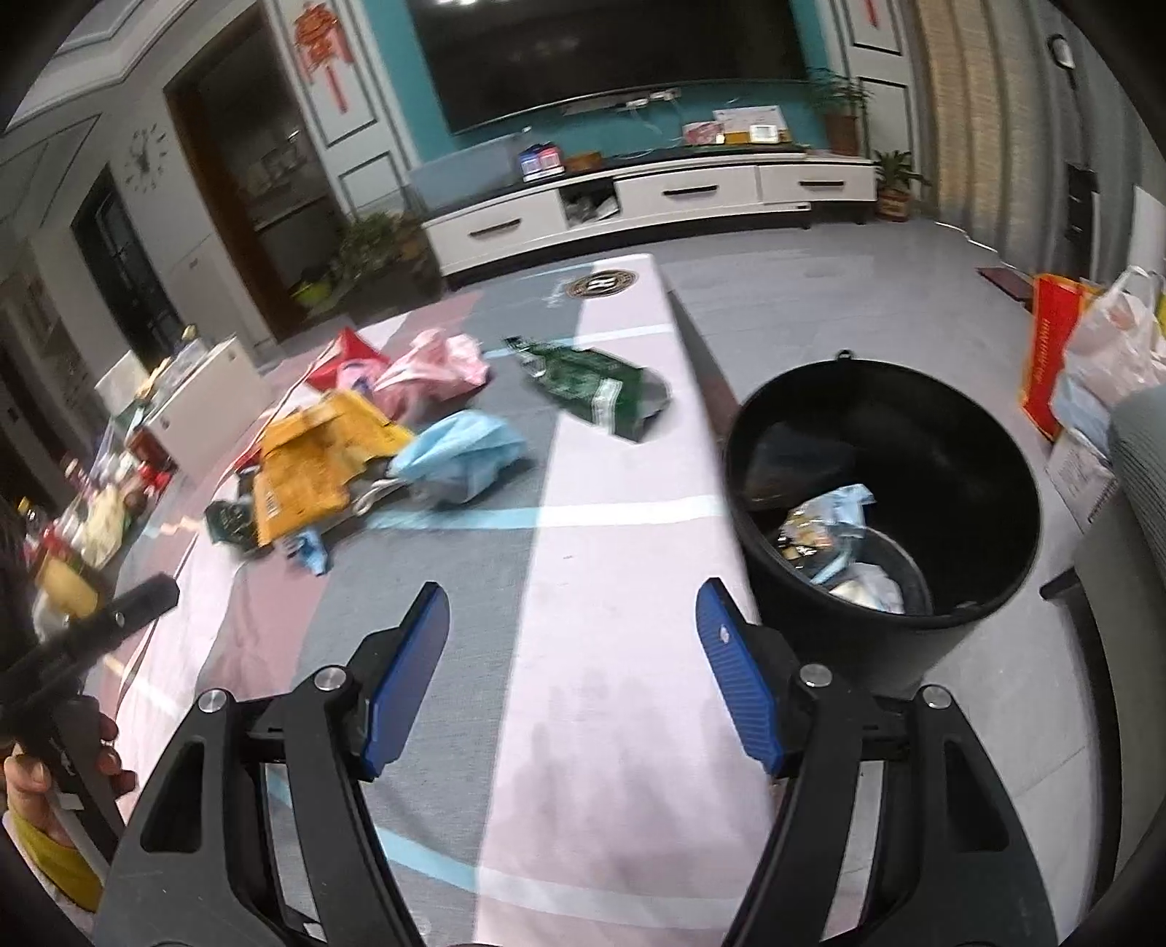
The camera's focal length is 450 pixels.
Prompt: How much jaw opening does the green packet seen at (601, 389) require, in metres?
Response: About 0.048 m.

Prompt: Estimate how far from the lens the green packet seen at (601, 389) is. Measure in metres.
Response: 0.305 m, roughly.

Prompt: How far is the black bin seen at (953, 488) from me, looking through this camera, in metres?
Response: It's about 0.263 m away.

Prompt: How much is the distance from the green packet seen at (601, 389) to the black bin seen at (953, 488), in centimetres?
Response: I'd say 29.3 cm.

